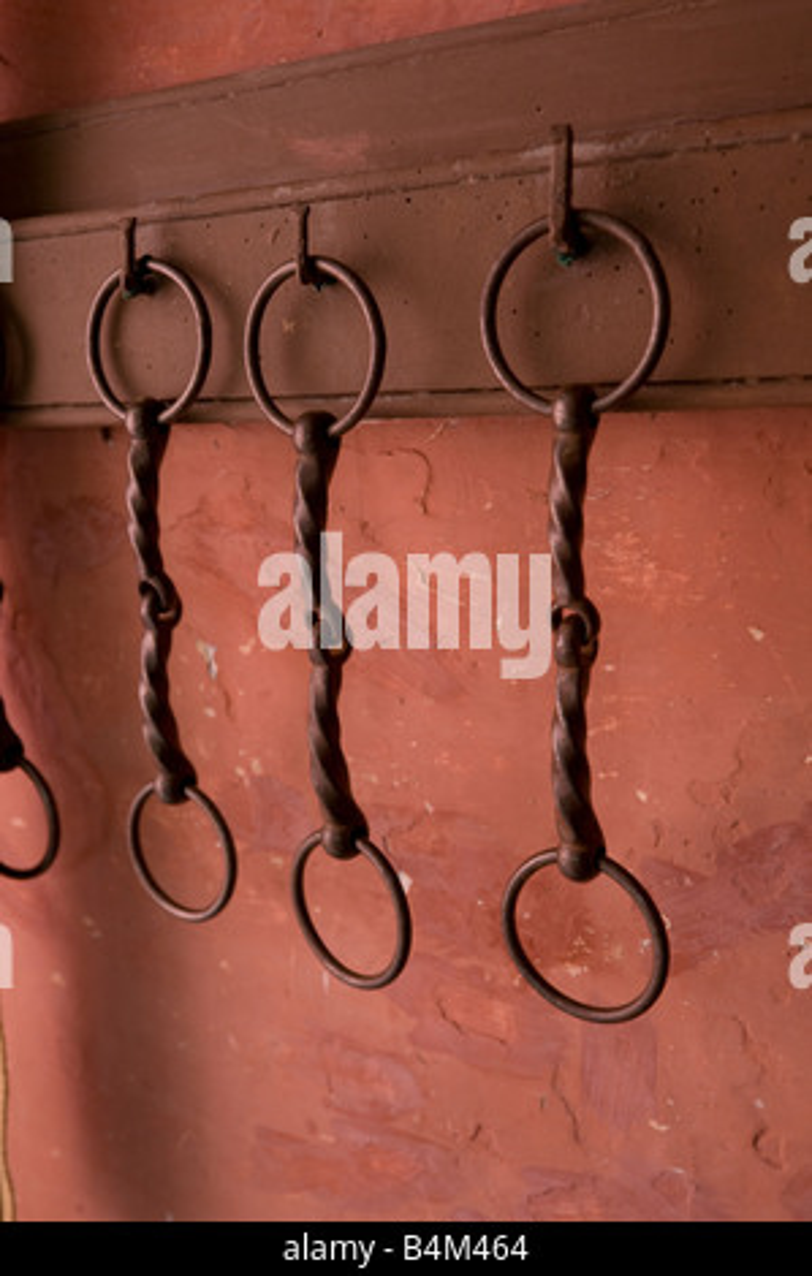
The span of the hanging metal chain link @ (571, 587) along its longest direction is 31.6 cm.
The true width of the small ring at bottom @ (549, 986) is 6.9 cm.
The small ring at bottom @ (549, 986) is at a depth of 64.9 cm.
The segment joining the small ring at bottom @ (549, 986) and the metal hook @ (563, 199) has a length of 28.8 cm.
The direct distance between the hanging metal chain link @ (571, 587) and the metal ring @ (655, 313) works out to 10.0 cm.
